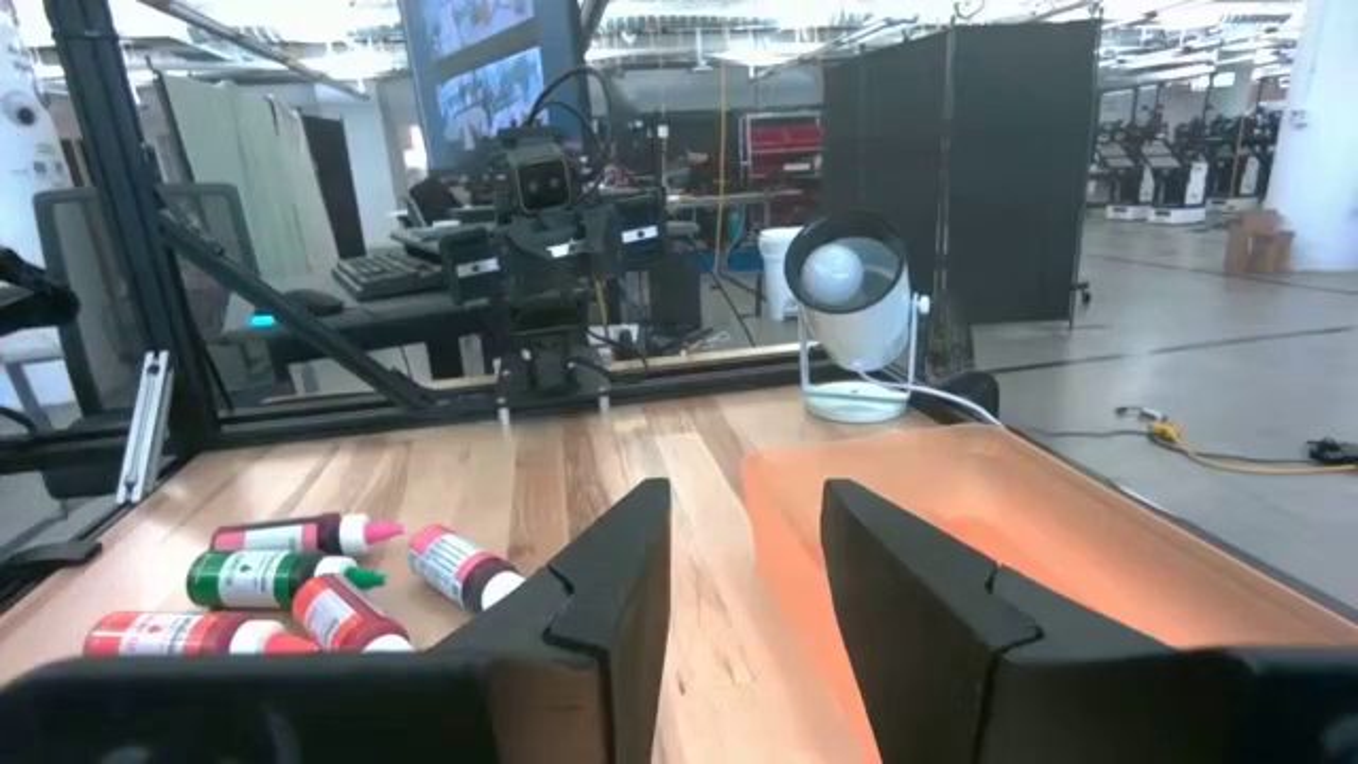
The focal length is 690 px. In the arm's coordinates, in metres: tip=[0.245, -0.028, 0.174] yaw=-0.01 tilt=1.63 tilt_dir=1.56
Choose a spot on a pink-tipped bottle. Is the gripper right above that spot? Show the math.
Pink-tipped bottle: at (336, 533)
Spot straight below the gripper: below the image
Offset right in the image ~ -0.240 m
Offset up in the image ~ 0.305 m
Image right, in the arm's axes = (cos(yaw), sin(yaw)) = (cos(-0.01), sin(-0.01)) = (1.000, -0.010)
Image up, in the arm's axes = (-sin(yaw), cos(yaw)) = (0.010, 1.000)
Move = offset right * image right + offset up * image up = -0.240 * (1.000, -0.010) + 0.305 * (0.010, 1.000) = (-0.237, 0.307) m
New position = tip + move = (0.245, -0.028) + (-0.237, 0.307) = (0.008, 0.279) m
Distance to move = sqrt((-0.237)**2 + 0.307**2) = 0.388 m
Lined up (within 0.02 m)? 0.388 >= 0.02, so no
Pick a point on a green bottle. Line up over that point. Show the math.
Green bottle: at (238, 580)
Spot straight below the gripper: below the image
Offset right in the image ~ -0.278 m
Offset up in the image ~ 0.257 m
Image right, in the arm's axes = (cos(yaw), sin(yaw)) = (cos(-0.01), sin(-0.01)) = (1.000, -0.010)
Image up, in the arm's axes = (-sin(yaw), cos(yaw)) = (0.010, 1.000)
Move = offset right * image right + offset up * image up = -0.278 * (1.000, -0.010) + 0.257 * (0.010, 1.000) = (-0.275, 0.260) m
New position = tip + move = (0.245, -0.028) + (-0.275, 0.260) = (-0.030, 0.232) m
Distance to move = sqrt((-0.275)**2 + 0.260**2) = 0.378 m
Already lined up (within 0.02 m)? 0.378 >= 0.02, so no
